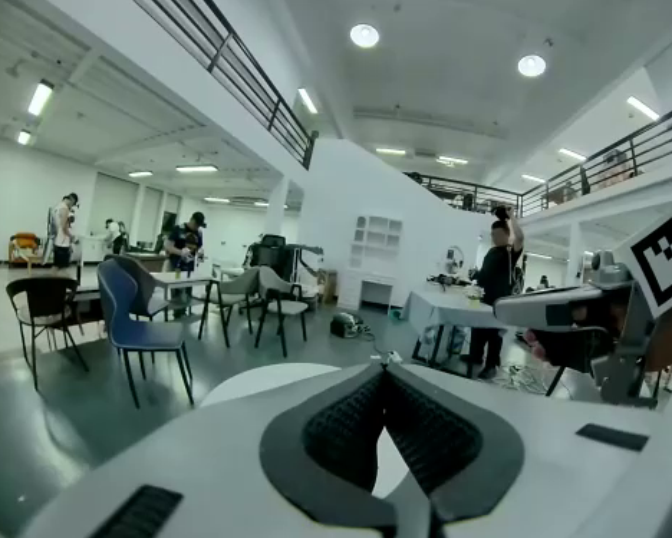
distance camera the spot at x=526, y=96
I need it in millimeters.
Its depth is about 3203 millimeters.

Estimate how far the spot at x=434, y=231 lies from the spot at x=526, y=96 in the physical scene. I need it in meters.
Roughly 4.579 meters.

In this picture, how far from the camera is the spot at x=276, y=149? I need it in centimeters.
I'd estimate 365.6 centimeters.

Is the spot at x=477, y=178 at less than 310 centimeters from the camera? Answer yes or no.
No.

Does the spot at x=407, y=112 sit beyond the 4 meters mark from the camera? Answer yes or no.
Yes.

